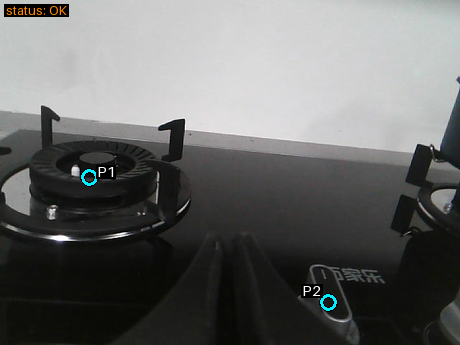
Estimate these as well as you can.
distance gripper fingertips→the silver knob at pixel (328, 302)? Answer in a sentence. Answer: The silver knob at pixel (328, 302) is located 90 millimeters from the end effector's fingertips.
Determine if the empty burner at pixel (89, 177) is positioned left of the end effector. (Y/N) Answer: Y.
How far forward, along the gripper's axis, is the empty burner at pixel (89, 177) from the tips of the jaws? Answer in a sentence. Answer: The gripper's remaining advance to be level with the empty burner at pixel (89, 177) is 191 millimeters.
